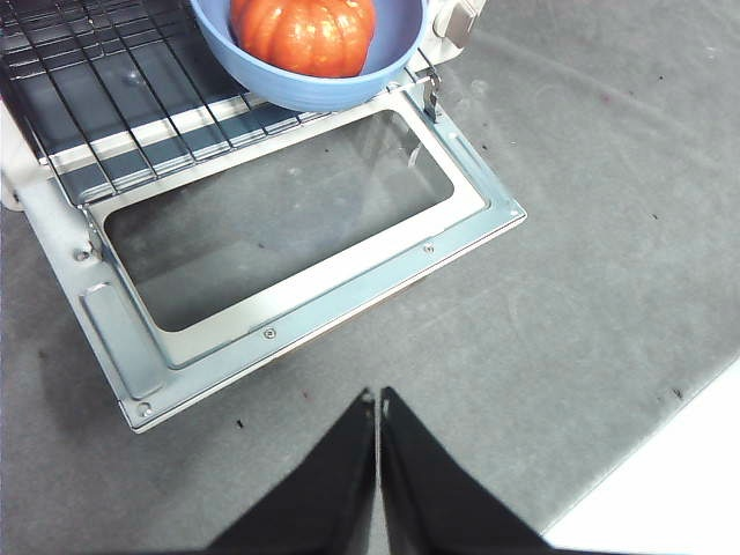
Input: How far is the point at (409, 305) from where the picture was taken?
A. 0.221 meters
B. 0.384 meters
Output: B
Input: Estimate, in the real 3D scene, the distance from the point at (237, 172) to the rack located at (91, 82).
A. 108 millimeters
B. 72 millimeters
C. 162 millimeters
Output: A
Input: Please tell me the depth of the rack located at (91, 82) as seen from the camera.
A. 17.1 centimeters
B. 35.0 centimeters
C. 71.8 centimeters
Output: B
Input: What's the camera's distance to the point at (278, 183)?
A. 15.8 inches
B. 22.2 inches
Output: A
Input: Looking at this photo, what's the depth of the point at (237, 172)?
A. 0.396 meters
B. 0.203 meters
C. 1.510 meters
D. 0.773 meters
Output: A
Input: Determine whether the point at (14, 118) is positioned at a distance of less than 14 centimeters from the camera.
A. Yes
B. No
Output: B
